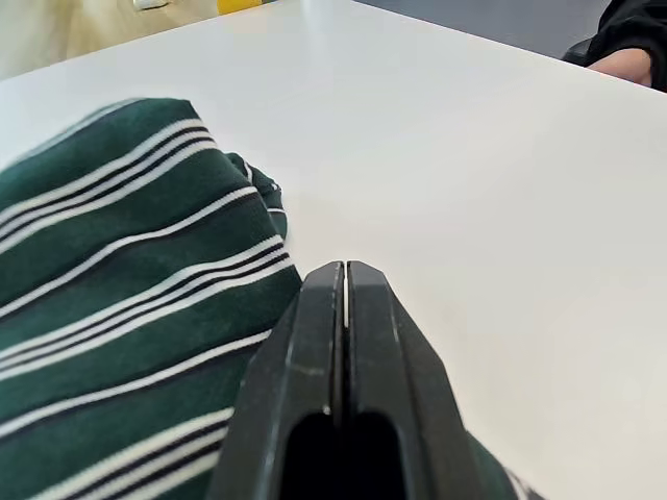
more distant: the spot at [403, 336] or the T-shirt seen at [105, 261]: T-shirt seen at [105, 261]
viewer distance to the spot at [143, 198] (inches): 4.2
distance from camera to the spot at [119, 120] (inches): 4.3
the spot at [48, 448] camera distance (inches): 3.6
